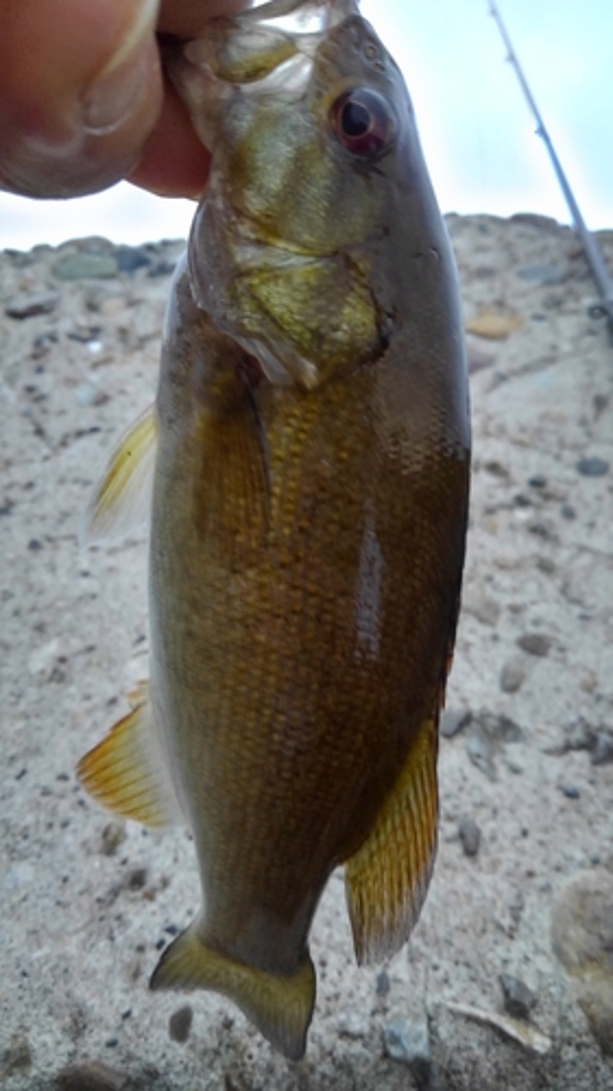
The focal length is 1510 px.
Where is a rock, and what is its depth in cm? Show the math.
Position in the image: (411, 1046)
Endpoints: (395, 1020), (426, 1085)
Apparent span = √((426 − 395)² + (1085 − 1020)²) = 72 px
Real span ≈ 3.0 cm
Depth = focal length × real span ÷ apparent span = 1510 × 3.0 ÷ 72 = 62.9 cm
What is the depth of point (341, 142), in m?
0.483
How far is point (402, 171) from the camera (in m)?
0.483
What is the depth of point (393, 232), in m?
0.478
